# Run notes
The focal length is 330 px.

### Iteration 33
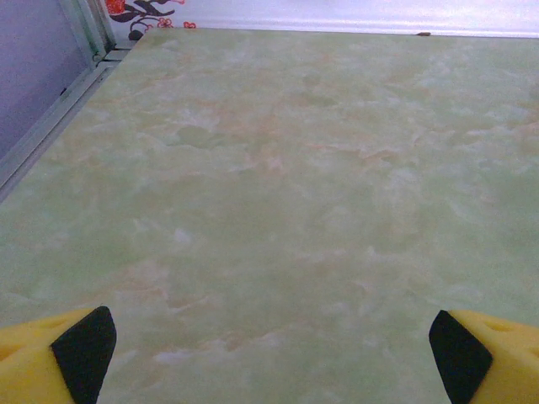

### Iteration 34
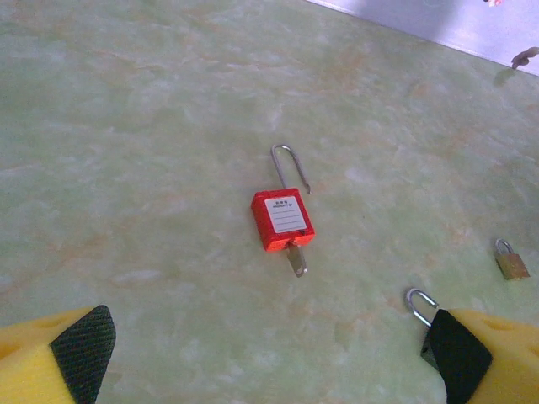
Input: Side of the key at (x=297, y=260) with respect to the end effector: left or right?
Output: Right

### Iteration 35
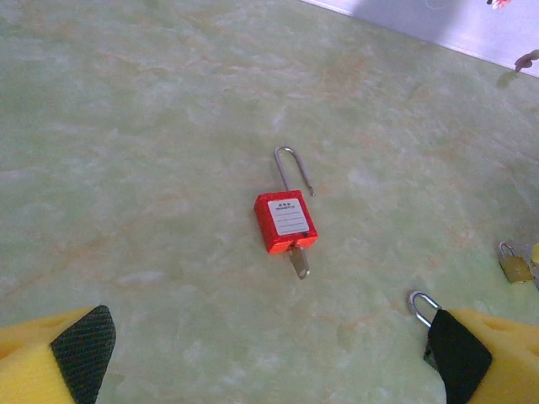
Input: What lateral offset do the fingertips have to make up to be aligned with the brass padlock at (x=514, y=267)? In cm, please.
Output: Right by 23.4 centimetres
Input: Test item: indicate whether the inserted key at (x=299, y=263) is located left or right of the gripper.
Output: Right
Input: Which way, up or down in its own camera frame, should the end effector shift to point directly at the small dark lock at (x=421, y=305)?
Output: Down
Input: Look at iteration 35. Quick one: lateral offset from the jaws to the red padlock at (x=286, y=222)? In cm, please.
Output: Right by 0.9 centimetres

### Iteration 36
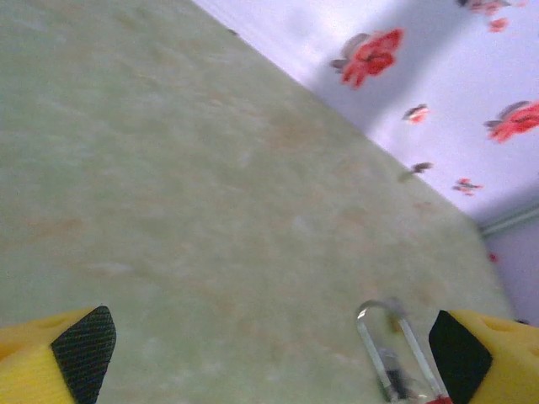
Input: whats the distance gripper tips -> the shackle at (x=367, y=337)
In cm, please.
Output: 32.1 centimetres
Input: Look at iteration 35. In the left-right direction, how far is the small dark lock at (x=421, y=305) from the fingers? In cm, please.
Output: Right by 12.6 centimetres
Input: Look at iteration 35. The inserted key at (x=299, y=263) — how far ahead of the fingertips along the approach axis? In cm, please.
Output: 13.7 centimetres
